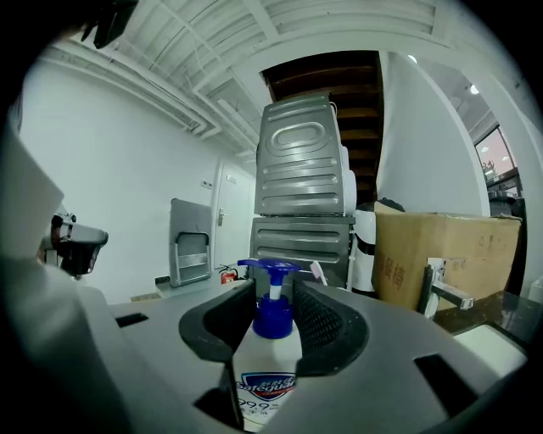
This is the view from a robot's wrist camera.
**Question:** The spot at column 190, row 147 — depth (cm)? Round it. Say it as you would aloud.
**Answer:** one hundred sixty-nine centimetres

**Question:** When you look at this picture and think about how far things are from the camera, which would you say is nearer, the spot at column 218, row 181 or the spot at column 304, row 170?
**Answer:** the spot at column 304, row 170

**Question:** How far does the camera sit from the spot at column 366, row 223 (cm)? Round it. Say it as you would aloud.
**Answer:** one hundred five centimetres

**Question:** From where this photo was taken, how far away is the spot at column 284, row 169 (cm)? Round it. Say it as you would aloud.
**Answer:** sixty-seven centimetres

